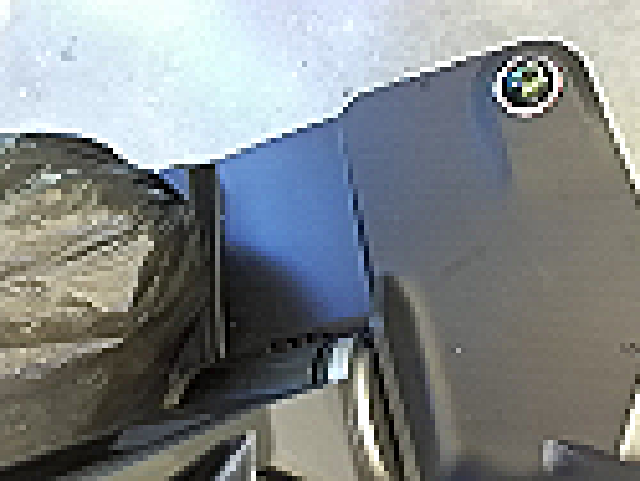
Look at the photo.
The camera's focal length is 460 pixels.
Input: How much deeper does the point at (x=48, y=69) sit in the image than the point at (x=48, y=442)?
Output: Roughly 75.7 cm.
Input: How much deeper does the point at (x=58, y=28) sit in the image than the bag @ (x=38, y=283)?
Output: Roughly 76.6 cm.
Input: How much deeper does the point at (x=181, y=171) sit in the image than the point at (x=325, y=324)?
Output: Roughly 10.9 cm.
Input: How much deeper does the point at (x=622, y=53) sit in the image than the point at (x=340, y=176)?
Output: Roughly 14.5 cm.
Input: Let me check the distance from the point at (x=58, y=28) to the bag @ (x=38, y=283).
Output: I get 101.0 cm.
